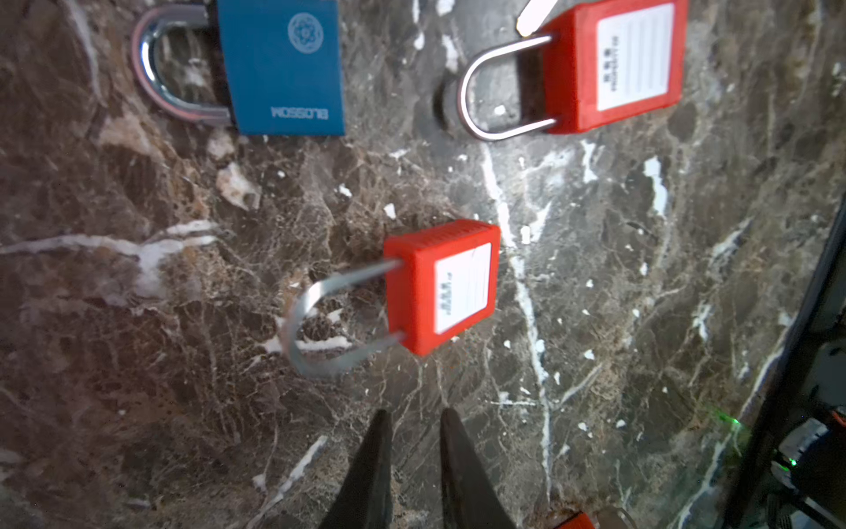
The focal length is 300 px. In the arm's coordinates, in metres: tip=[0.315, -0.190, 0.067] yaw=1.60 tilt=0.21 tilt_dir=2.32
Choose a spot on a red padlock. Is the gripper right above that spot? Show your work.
Red padlock: at (439, 267)
Where the gripper would land: (393, 328)
Error right in the picture ≈ 0.014 m
Error up in the picture ≈ 0.042 m
Picture right, in the arm's axes = (cos(yaw), sin(yaw)) = (cos(1.60), sin(1.60)) = (-0.029, 1.000)
Picture up, in the arm's axes = (-sin(yaw), cos(yaw)) = (-1.000, -0.029)
Move = error right × picture right + error up × picture up = 0.014 × (-0.029, 1.000) + 0.042 × (-1.000, -0.029) = (-0.042, 0.013) m
New position = tip + move = (0.315, -0.190) + (-0.042, 0.013) = (0.273, -0.177) m
Length of the move = √((-0.042)² + 0.013²) = 0.044 m
Lined up (within 0.02 m)? 0.044 ≥ 0.02, so no
